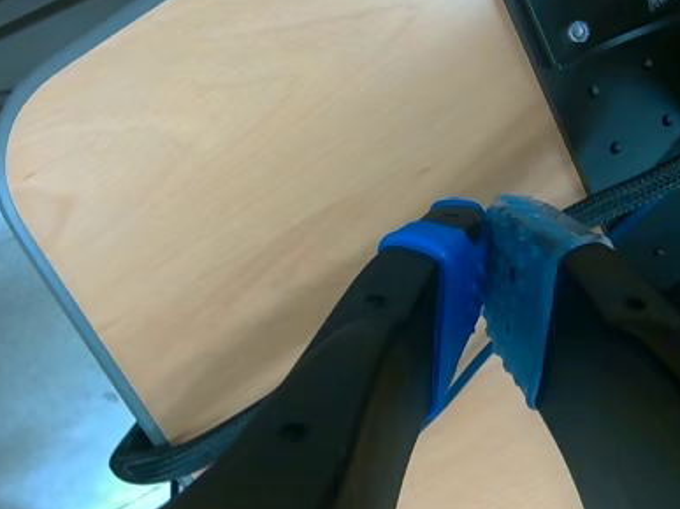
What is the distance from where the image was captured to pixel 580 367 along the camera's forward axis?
9.3 cm

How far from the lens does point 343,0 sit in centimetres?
30.2

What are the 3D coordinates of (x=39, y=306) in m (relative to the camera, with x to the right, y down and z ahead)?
(-0.458, 0.077, 1.128)

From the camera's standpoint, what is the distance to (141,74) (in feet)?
1.00

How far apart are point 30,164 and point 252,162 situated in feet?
0.31

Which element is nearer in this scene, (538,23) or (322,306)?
(538,23)

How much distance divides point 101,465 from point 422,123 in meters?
1.06

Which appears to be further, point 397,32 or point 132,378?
point 132,378

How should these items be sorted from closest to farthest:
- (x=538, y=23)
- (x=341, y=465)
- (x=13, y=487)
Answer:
(x=341, y=465)
(x=538, y=23)
(x=13, y=487)

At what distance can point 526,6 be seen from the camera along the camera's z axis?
29.4cm

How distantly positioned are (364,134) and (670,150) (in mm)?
152

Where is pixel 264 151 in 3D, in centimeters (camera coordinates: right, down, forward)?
(-3.4, -4.7, 31.7)

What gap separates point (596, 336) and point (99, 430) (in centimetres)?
120.8

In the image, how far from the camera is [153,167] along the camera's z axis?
316mm

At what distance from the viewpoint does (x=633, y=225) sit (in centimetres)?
33.2

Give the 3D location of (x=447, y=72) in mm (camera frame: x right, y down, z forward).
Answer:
(50, -85, 314)

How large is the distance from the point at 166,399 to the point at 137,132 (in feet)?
0.41

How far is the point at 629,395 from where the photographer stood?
8.0 cm

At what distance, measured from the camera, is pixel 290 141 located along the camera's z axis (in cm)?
31.6

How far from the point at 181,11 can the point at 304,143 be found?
0.08 meters

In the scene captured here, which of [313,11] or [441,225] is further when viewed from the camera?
[313,11]

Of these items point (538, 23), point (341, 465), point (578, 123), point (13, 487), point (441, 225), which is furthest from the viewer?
point (13, 487)

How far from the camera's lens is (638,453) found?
0.08 meters
